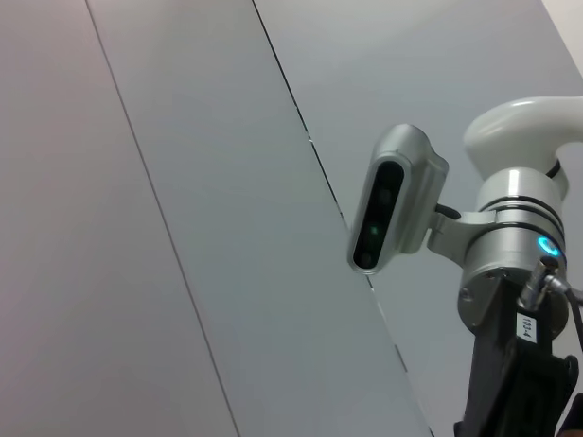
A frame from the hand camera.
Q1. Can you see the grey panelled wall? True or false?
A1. True.

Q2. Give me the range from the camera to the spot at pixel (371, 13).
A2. Around 95.3 centimeters.

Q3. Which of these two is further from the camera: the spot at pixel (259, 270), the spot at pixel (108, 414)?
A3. The spot at pixel (259, 270).

